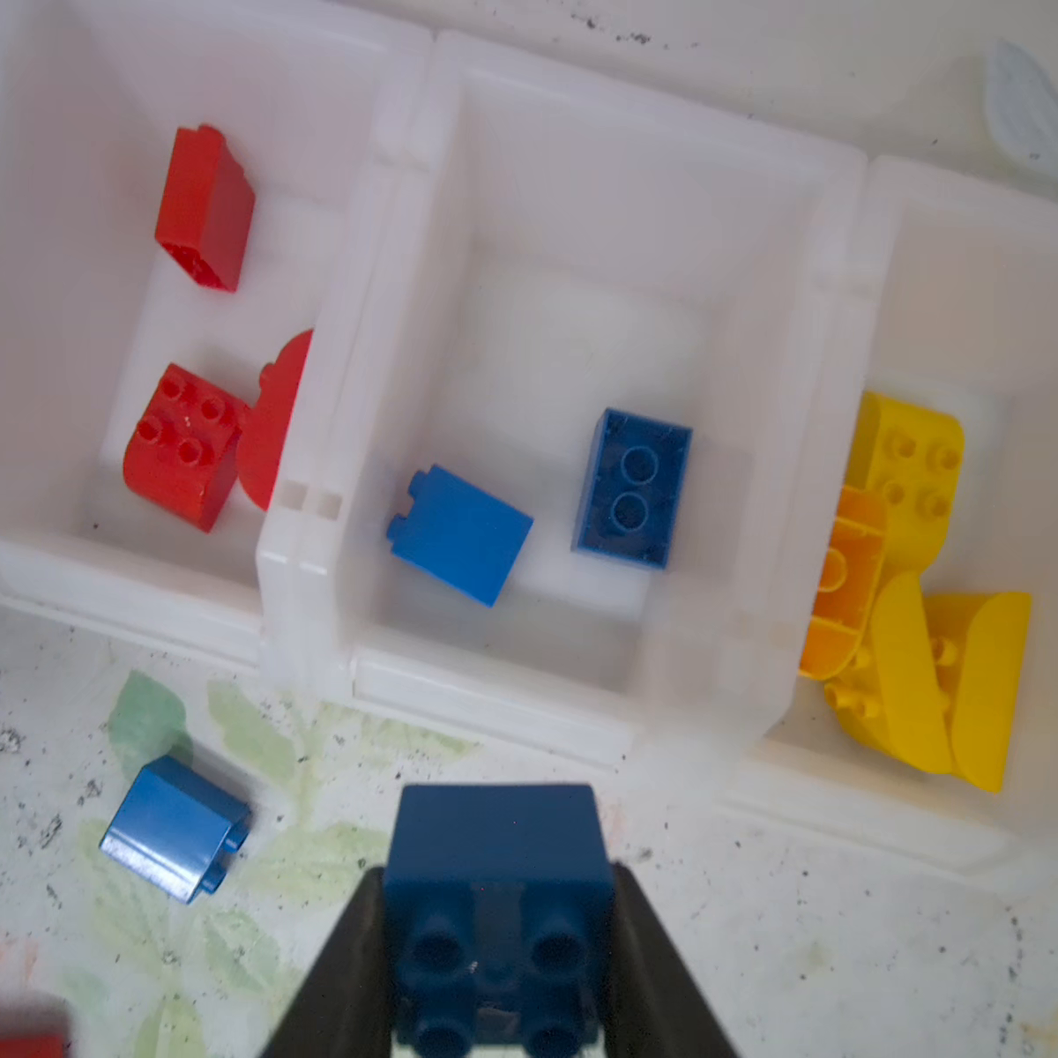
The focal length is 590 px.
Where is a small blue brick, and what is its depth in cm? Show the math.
Position in the image: (458, 534)
Edge pixels: (411, 507), (513, 563)
Apparent size = √((513 - 411)² + (563 - 507)²) = 116 px
Real size ≈ 3.9 cm
Distance = focal length × real size / apparent size = 590 × 3.9 / 116 = 19.8 cm
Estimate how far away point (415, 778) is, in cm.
23.0
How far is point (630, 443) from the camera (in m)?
0.221
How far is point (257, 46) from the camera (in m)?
0.180
